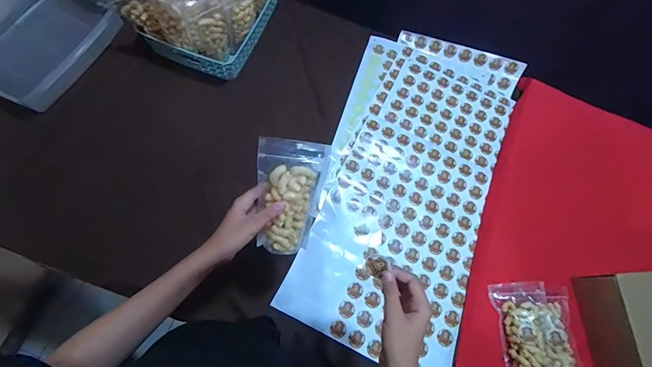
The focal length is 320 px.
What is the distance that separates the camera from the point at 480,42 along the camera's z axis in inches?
31.28

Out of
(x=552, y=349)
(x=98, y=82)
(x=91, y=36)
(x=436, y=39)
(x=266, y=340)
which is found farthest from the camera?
(x=436, y=39)

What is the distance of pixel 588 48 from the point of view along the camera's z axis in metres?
0.723

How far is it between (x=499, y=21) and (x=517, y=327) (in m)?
0.651

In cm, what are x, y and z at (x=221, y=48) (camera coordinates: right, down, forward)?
(-23.0, -29.6, 71.0)

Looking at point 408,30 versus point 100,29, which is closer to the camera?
point 100,29

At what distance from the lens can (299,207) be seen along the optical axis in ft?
1.486

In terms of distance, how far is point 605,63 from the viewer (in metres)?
0.728

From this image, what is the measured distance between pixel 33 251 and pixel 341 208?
62.1 centimetres

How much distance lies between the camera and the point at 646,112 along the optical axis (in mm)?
767

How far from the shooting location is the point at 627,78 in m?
0.729

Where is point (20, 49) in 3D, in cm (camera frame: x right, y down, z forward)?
(-69.2, -30.3, 73.4)

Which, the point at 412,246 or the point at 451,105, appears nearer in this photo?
the point at 412,246

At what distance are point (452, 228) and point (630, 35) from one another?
21.44 inches

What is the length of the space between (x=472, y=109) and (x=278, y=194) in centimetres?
58.0

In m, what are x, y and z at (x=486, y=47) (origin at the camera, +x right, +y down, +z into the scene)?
(0.399, -0.336, 0.804)

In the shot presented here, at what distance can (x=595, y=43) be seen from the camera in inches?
28.00

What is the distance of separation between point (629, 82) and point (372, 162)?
61.1cm

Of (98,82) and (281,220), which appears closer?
(281,220)

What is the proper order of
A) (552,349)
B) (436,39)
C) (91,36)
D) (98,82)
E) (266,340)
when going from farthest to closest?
(436,39), (98,82), (91,36), (552,349), (266,340)

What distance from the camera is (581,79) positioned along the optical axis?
772mm

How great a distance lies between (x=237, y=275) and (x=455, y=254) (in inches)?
17.62

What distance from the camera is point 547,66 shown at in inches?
30.67
